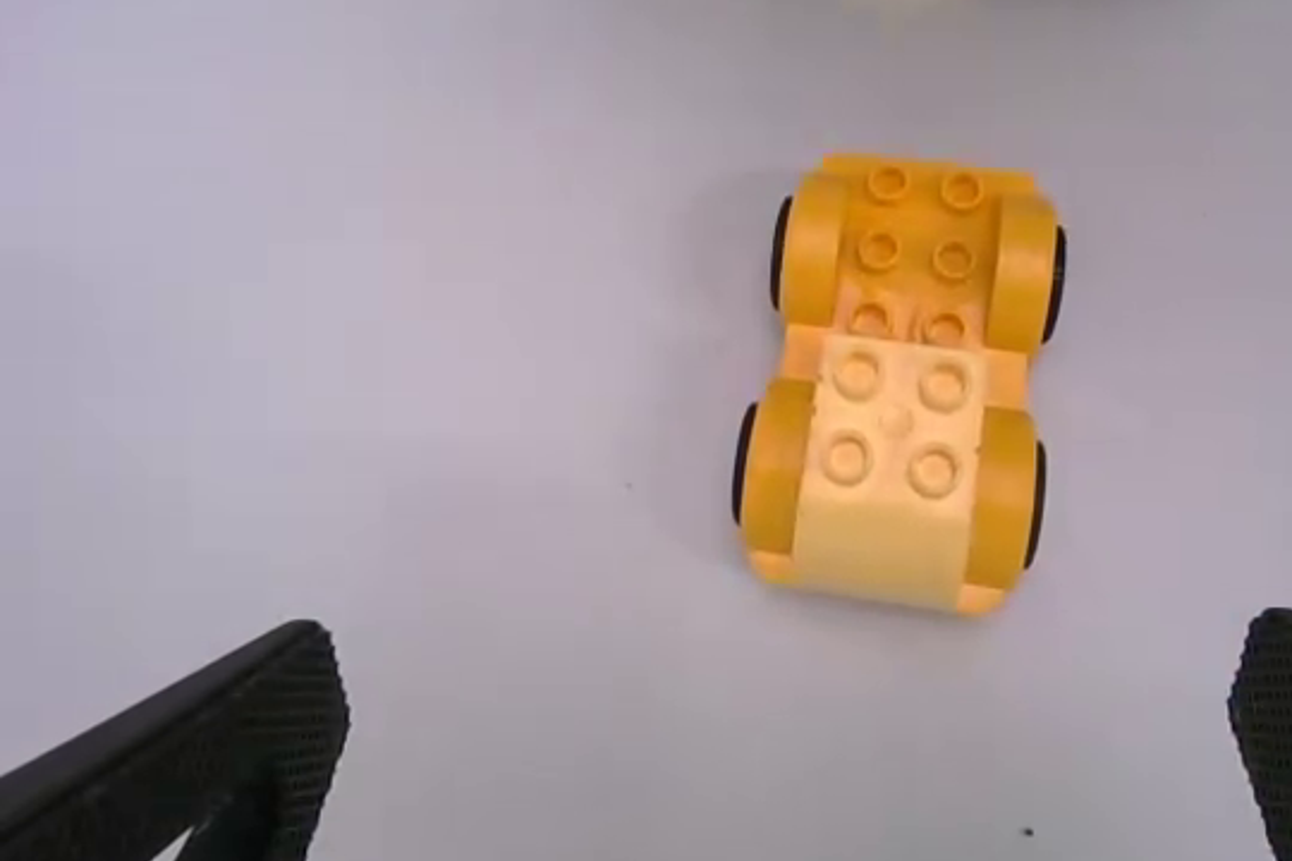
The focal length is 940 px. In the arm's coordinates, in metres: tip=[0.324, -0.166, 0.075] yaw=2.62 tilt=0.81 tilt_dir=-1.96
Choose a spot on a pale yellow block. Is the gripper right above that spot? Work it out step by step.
Pale yellow block: at (891, 469)
Where the gripper would land: (865, 665)
Offset right in the picture ≈ 0.008 m
Offset up in the picture ≈ 0.034 m
Picture right, in the arm's axes = (cos(yaw), sin(yaw)) = (cos(2.62), sin(2.62)) = (-0.867, 0.498)
Picture up, in the arm's axes = (-sin(yaw), cos(yaw)) = (-0.498, -0.867)
Move = offset right × picture right + offset up × picture up = 0.008 × (-0.867, 0.498) + 0.034 × (-0.498, -0.867) = (-0.024, -0.025) m
Target = tip + move = (0.324, -0.166) + (-0.024, -0.025) = (0.300, -0.191) m
Distance to move = √((-0.024)² + (-0.025)²) = 0.035 m
Lined up (within 0.02 m)? 0.035 ≥ 0.02, so no
